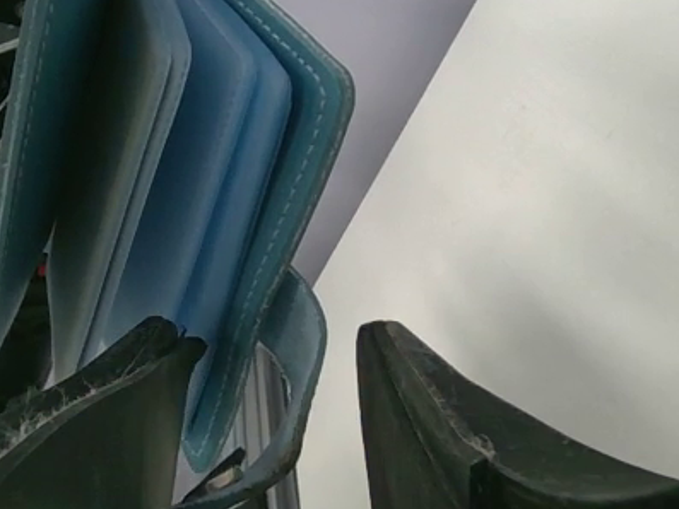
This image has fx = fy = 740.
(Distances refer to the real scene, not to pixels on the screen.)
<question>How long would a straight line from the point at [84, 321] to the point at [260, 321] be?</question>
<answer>3.9 centimetres</answer>
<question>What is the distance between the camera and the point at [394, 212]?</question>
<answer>57.7 centimetres</answer>
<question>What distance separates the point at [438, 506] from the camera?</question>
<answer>8.1 centimetres</answer>
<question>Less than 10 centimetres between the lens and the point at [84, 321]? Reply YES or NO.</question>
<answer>NO</answer>
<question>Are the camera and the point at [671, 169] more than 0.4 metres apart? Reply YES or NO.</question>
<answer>NO</answer>
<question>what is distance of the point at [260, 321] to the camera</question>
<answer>13.9 centimetres</answer>
